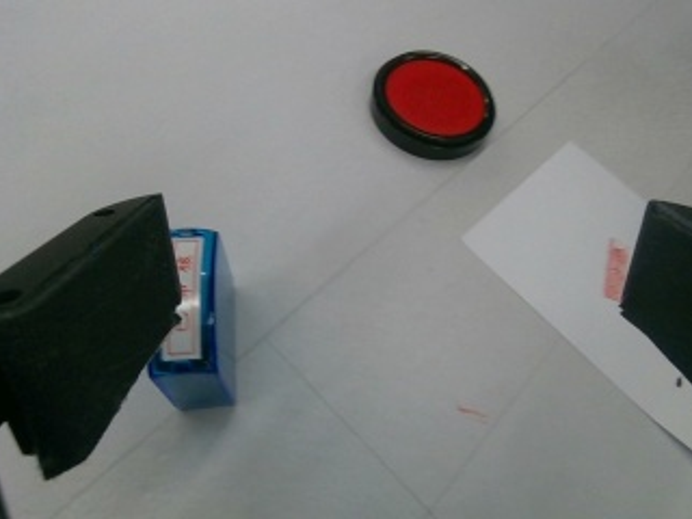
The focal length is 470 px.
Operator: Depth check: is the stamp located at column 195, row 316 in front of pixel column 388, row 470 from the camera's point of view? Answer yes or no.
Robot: Yes
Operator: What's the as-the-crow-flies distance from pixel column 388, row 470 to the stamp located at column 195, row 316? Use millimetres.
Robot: Around 95 mm
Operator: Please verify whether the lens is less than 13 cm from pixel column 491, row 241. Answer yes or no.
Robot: No
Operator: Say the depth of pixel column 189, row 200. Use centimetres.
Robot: Around 21.8 cm
